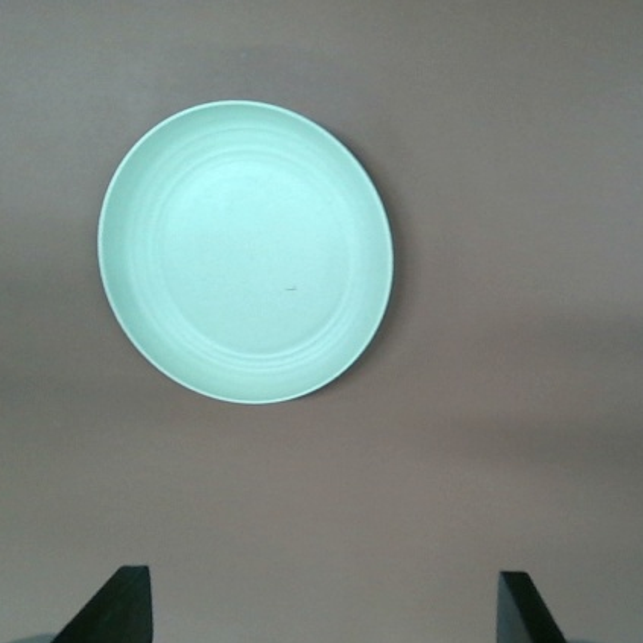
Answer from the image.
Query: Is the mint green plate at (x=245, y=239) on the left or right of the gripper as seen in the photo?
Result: left
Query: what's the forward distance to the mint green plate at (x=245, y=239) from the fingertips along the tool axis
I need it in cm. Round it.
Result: approx. 31 centimeters
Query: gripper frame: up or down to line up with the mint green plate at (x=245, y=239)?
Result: up
